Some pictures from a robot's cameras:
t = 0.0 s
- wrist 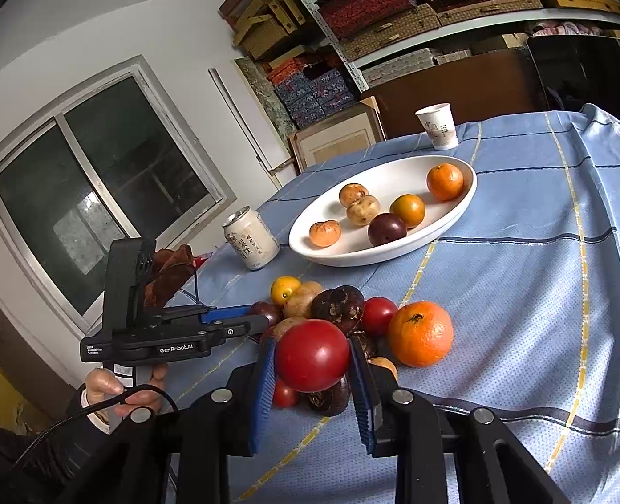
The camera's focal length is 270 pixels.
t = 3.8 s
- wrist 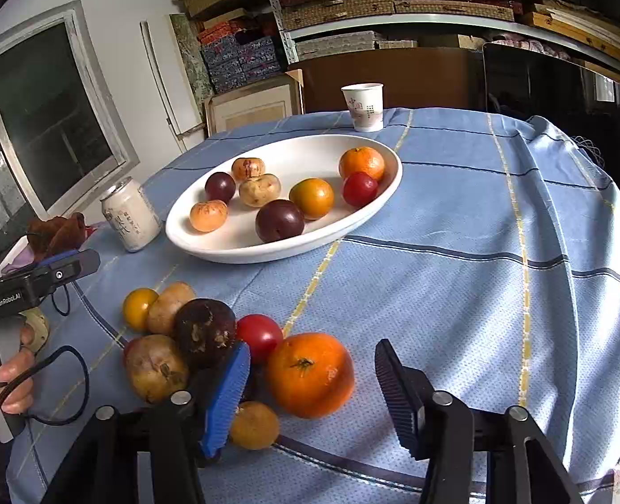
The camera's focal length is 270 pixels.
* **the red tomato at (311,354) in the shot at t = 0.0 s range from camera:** 0.105 metres
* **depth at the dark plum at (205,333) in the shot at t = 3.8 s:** 0.137 metres
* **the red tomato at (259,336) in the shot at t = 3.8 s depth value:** 0.150 metres
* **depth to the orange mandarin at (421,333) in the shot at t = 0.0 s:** 0.153 metres
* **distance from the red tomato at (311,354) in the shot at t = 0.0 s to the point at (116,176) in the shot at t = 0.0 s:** 1.576 metres
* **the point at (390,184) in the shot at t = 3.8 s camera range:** 0.223 metres
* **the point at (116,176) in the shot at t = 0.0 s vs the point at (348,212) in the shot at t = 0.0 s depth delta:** 0.824 metres
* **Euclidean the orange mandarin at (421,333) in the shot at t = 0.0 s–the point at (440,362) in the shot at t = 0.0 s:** 0.034 metres
